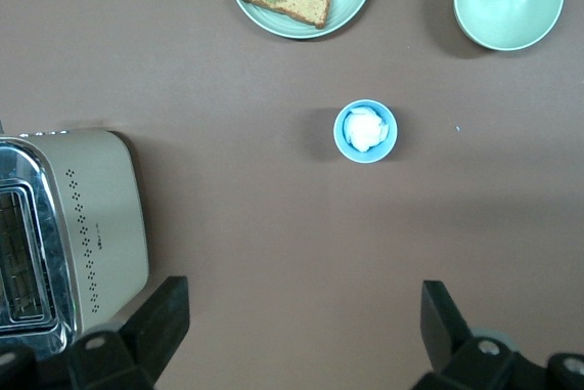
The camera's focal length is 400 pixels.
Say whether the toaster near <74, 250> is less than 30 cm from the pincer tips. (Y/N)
N.
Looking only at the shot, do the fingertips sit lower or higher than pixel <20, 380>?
Higher.
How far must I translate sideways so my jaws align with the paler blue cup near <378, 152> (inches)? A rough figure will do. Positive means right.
3
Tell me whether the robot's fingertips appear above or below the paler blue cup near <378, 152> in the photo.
Below.
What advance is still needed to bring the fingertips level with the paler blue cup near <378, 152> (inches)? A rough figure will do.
14
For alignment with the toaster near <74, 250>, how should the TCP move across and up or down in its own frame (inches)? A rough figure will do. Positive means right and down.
[-11, 3]
